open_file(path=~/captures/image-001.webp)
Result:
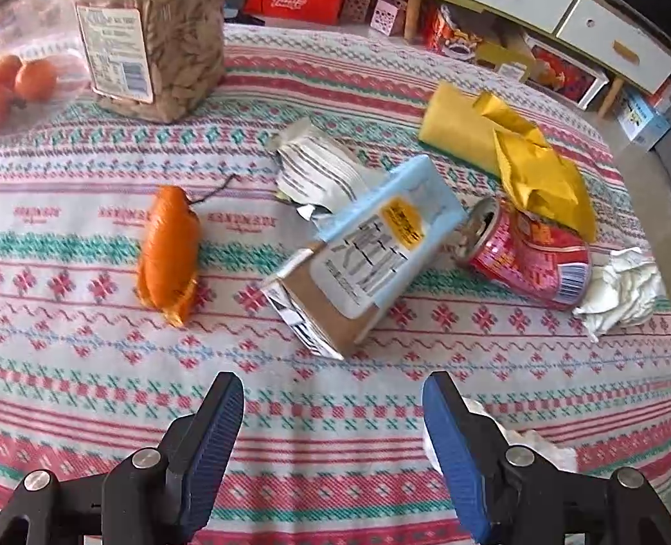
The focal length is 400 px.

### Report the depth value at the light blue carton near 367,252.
195 mm.

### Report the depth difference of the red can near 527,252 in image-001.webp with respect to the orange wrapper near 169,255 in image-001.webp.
48 mm.

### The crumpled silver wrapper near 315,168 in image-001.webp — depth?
240 mm.

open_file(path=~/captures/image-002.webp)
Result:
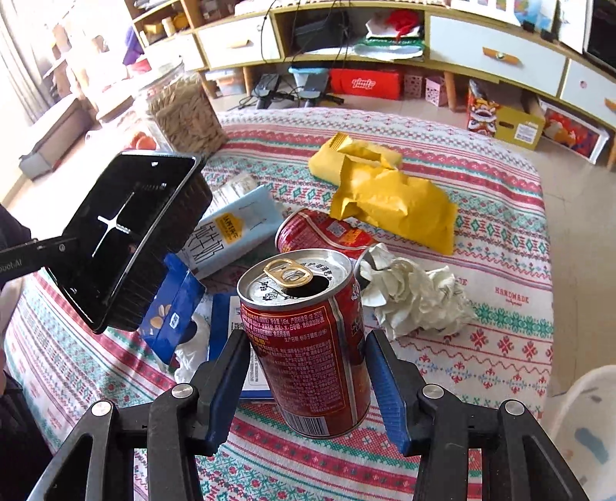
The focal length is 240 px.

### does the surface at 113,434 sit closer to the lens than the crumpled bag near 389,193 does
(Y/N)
Y.

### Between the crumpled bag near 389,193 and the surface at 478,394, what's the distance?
177 mm.

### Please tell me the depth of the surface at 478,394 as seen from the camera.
151 mm.

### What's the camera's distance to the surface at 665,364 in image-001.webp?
264 mm.

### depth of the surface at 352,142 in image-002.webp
228 mm.

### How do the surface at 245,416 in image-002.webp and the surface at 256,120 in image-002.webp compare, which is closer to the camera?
The surface at 245,416 in image-002.webp.

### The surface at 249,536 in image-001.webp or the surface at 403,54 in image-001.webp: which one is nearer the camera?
The surface at 249,536 in image-001.webp.

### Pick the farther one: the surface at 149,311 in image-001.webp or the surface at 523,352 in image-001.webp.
The surface at 523,352 in image-001.webp.

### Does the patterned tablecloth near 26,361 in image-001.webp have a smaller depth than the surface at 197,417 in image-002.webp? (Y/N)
N.

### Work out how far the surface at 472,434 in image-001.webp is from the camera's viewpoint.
84 mm.

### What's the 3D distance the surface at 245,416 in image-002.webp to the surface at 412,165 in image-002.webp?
300 mm.

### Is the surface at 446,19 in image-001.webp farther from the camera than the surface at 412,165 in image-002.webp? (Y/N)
Y.

